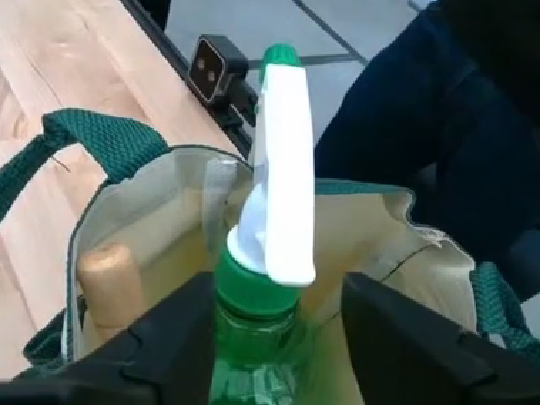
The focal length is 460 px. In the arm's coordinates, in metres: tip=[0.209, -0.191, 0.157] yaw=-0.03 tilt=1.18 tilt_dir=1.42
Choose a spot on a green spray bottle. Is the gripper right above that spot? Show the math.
Green spray bottle: pixel (258, 341)
Where the gripper would land: (243, 363)
Gap right in the image ≈ 0.004 m
Gap up in the image ≈ 0.005 m
Image right, in the arm's axes = (cos(yaw), sin(yaw)) = (cos(-0.03), sin(-0.03)) = (1.000, -0.030)
Image up, in the arm's axes = (-sin(yaw), cos(yaw)) = (0.030, 1.000)
Move = gap right · image right + gap up · image up = 0.004 · (1.000, -0.030) + 0.005 · (0.030, 1.000) = (0.004, 0.005) m
Goal = tip + move = (0.209, -0.191) + (0.004, 0.005) = (0.213, -0.186) m
Length of the move = √(0.004² + 0.005²) = 0.006 m
Lined up (within 0.02 m)? 0.006 < 0.02, so yes
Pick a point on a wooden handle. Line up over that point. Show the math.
Wooden handle: pixel (111, 283)
Where the gripper would land: (243, 363)
Gap right in the image ≈ -0.040 m
Gap up in the image ≈ 0.013 m
Image right, in the arm's axes = (cos(yaw), sin(yaw)) = (cos(-0.03), sin(-0.03)) = (1.000, -0.030)
Image up, in the arm's axes = (-sin(yaw), cos(yaw)) = (0.030, 1.000)
Move = gap right · image right + gap up · image up = -0.040 · (1.000, -0.030) + 0.013 · (0.030, 1.000) = (-0.040, 0.014) m
Goal = tip + move = (0.209, -0.191) + (-0.040, 0.014) = (0.169, -0.177) m
Length of the move = √((-0.040)² + 0.014²) = 0.042 m
Lined up before moving (within 0.02 m)? 0.042 ≥ 0.02, so no
